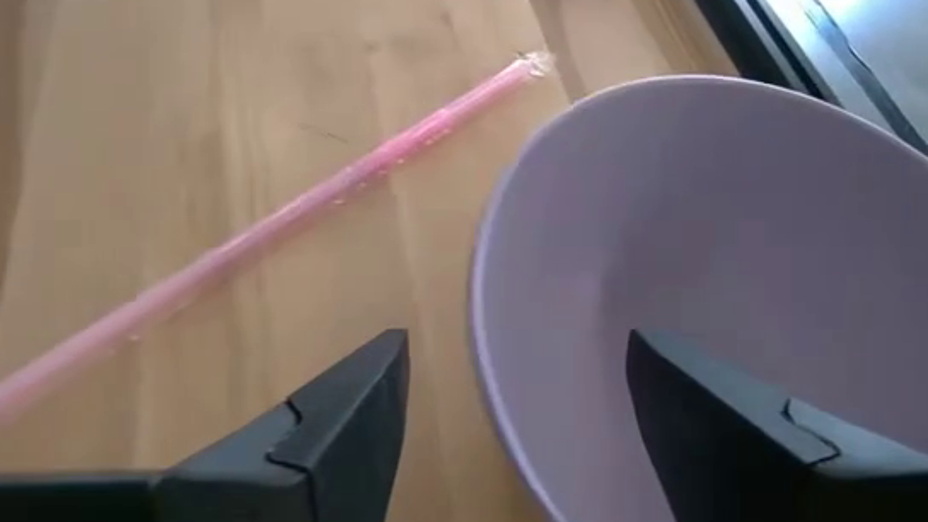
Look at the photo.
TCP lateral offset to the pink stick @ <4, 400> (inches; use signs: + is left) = 6
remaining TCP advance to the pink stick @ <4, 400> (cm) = 4
